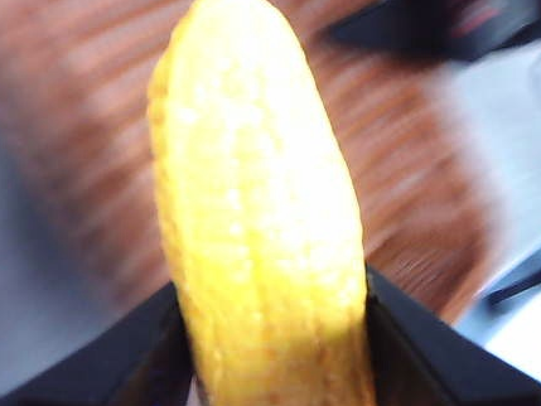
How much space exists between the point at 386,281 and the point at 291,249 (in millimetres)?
27

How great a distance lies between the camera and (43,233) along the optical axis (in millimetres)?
319

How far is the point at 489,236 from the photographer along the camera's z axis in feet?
1.178

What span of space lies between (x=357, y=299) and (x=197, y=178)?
41 mm

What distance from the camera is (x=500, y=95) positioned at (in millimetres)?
540

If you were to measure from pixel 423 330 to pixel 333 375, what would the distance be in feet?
0.091

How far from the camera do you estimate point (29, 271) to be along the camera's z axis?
1.027 feet

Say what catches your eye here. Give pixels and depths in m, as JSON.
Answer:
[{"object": "corn", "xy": [256, 232], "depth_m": 0.111}]

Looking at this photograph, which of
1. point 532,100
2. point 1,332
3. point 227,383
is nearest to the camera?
point 227,383

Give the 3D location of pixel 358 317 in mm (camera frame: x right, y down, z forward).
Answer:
(18, 23, 119)

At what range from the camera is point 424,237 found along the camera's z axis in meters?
0.363

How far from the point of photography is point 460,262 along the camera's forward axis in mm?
354

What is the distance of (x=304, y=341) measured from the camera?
0.095 m

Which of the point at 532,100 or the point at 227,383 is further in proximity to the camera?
the point at 532,100

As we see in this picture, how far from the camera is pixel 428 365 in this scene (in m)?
0.094

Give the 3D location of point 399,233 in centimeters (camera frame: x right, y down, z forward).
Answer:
(8.1, 1.9, 36.1)

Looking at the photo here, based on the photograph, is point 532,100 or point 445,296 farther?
point 532,100
